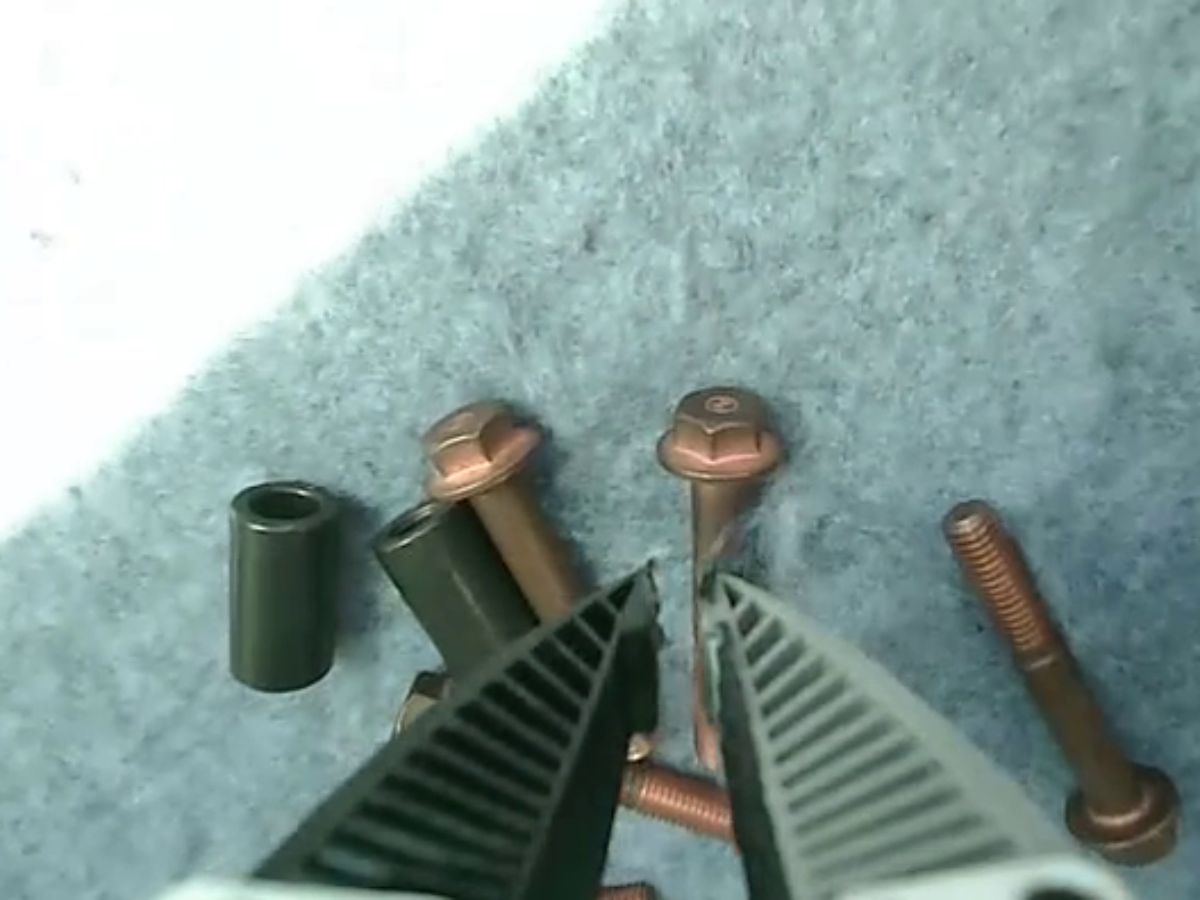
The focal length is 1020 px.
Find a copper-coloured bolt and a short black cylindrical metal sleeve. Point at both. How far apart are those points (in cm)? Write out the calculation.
Copper-coloured bolt: pixel (1123, 807), depth ≈ 18.6 cm
Short black cylindrical metal sleeve: pixel (280, 519), depth ≈ 18.5 cm
Gap across the image ≈ 16.1 cm
Depth gap = 18.6 − 18.5 = 0.1 cm
Straight-line distance = √(gap across the image² + depth gap²) = √(16.1² + 0.1²) = 16.1 cm
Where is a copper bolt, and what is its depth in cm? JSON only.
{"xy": [660, 792], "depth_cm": 19.6}
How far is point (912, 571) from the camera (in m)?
0.184
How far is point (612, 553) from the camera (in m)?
0.187
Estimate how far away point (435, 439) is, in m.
0.169
